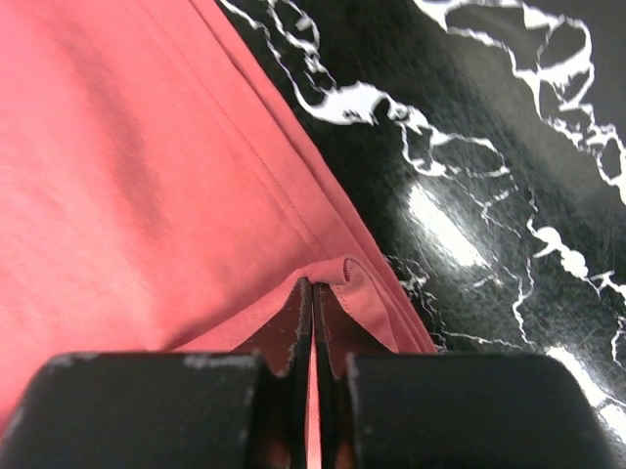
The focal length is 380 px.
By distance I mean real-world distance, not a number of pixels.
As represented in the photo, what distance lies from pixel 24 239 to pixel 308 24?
17.2 cm

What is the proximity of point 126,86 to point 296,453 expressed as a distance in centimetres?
15.4

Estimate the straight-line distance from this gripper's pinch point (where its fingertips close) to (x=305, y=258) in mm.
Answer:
26

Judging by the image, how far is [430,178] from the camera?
0.157m

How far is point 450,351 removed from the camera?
7.08 inches

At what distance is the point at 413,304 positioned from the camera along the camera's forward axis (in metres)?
0.175

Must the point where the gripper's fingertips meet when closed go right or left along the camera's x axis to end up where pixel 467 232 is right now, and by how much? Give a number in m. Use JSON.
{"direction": "right", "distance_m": 0.065}

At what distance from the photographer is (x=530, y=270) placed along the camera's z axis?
0.534 feet

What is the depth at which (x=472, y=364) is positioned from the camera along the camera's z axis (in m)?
0.034

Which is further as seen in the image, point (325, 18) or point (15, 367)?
point (15, 367)

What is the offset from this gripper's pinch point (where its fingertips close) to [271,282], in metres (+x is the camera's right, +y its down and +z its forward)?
(-0.019, 0.001, 0.029)

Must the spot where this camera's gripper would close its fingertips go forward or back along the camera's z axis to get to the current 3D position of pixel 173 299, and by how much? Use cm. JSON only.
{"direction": "forward", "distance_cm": 3.9}

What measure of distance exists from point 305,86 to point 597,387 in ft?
0.619

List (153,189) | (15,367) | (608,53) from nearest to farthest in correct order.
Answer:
1. (608,53)
2. (153,189)
3. (15,367)

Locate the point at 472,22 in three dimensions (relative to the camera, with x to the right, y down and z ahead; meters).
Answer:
(0.057, -0.079, 0.138)

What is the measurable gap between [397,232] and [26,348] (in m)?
0.214

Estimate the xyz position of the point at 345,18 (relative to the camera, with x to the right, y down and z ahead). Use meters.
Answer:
(0.011, -0.083, 0.143)

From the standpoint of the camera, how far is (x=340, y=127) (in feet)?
0.509

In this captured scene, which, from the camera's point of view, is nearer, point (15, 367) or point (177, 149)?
point (177, 149)

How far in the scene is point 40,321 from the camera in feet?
0.675

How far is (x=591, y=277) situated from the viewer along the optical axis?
0.160m

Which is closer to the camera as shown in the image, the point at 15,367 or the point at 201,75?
the point at 201,75

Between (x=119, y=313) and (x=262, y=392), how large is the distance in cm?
18.6

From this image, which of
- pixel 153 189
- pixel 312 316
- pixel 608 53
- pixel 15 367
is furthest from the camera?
pixel 15 367

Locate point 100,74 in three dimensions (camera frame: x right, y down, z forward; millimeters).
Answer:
(-89, -68, 156)

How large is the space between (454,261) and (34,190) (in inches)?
7.76

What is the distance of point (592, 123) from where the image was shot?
143mm
